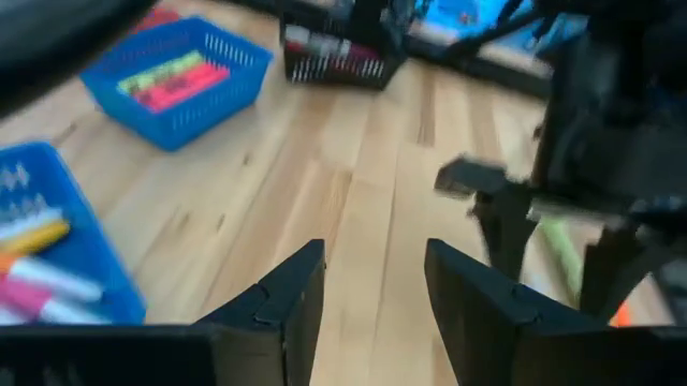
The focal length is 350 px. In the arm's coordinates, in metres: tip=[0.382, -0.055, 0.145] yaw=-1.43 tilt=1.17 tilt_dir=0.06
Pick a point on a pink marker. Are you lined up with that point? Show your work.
Pink marker: at (32, 298)
Spot straight below the gripper: below the picture
Offset right in the picture ≈ -0.173 m
Offset up in the picture ≈ 0.039 m
Picture right, in the arm's axes = (cos(yaw), sin(yaw)) = (cos(-1.43), sin(-1.43)) = (0.140, -0.990)
Picture up, in the arm's axes = (-sin(yaw), cos(yaw)) = (0.990, 0.140)
Move = offset right · picture right + offset up · picture up = -0.173 · (0.140, -0.990) + 0.039 · (0.990, 0.140) = (0.014, 0.177) m
Target = tip + move = (0.382, -0.055) + (0.014, 0.177) = (0.396, 0.122) m
Length of the move = √(0.014² + 0.177²) = 0.178 m
Lined up (within 0.02 m)? 0.178 ≥ 0.02, so no
